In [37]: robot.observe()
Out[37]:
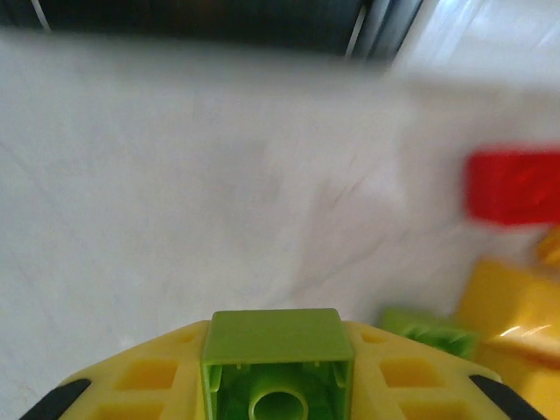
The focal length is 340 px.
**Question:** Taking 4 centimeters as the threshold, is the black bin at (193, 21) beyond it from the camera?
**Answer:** Yep

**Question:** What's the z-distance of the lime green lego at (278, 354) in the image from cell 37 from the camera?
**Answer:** 7.2 centimeters

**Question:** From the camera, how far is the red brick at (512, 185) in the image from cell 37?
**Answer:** 13.1 centimeters

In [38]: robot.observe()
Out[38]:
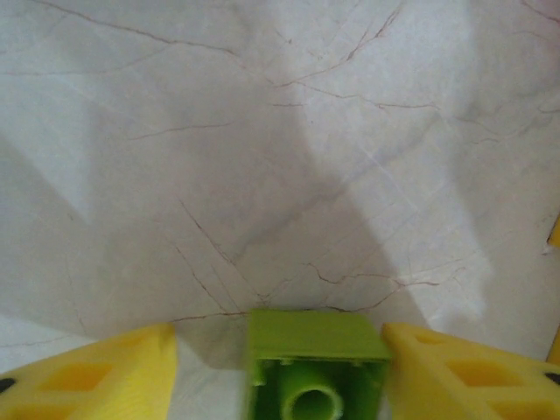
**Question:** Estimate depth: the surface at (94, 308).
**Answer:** 8.9 centimeters

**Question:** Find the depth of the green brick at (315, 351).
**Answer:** 7.5 centimeters

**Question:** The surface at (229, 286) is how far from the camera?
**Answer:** 9.2 centimeters

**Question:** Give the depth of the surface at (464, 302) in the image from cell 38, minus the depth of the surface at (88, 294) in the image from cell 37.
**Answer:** -3.5 centimeters

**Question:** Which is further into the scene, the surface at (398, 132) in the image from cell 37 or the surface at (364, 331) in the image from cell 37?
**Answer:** The surface at (398, 132) in the image from cell 37

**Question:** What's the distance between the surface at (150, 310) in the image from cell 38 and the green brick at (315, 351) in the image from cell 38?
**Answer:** 4.5 centimeters

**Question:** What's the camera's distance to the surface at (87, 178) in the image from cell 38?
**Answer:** 8.2 centimeters

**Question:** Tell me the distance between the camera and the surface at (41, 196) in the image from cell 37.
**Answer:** 13.1 centimeters

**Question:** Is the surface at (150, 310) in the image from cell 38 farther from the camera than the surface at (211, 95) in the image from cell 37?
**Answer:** Nope

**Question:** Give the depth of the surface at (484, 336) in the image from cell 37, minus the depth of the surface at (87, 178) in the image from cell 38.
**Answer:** 6.1 centimeters

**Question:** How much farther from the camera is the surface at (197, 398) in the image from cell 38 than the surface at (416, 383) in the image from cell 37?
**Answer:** 3.0 centimeters

